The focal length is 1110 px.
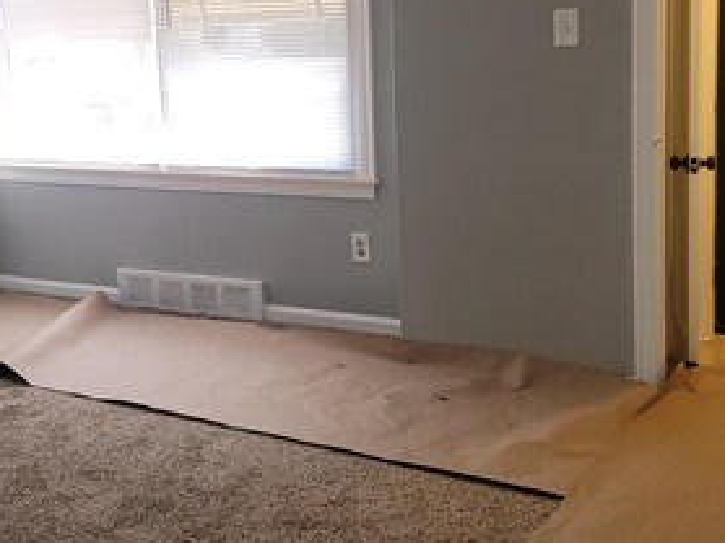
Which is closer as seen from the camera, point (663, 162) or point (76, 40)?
point (663, 162)

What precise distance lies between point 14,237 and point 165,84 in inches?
46.5

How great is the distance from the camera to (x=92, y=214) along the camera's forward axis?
497cm

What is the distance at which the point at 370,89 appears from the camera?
4.22 m

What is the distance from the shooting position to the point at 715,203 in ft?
14.6

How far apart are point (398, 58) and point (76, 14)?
1680 mm

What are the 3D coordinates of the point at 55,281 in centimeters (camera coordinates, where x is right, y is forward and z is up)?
(-143, 514, -5)

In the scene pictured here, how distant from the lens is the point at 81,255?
504 cm

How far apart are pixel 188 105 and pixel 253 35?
1.44ft

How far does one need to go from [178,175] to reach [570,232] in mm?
1769

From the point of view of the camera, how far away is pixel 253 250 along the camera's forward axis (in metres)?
4.63

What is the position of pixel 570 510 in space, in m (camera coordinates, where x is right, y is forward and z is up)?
(0.53, 2.97, -0.61)

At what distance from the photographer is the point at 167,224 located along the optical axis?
4795 millimetres

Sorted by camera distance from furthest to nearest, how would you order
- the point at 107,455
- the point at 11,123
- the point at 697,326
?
the point at 11,123
the point at 697,326
the point at 107,455

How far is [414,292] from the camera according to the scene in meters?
4.08

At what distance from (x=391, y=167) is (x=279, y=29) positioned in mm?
716

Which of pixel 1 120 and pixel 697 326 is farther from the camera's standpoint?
pixel 1 120

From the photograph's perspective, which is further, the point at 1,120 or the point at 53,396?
the point at 1,120

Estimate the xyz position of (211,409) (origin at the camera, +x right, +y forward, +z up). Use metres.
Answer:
(-0.50, 3.74, -0.45)

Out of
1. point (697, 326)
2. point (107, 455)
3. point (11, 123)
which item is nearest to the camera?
point (107, 455)

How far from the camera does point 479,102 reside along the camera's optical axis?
3797mm

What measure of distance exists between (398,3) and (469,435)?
1.50 m

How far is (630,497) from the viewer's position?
9.95 ft
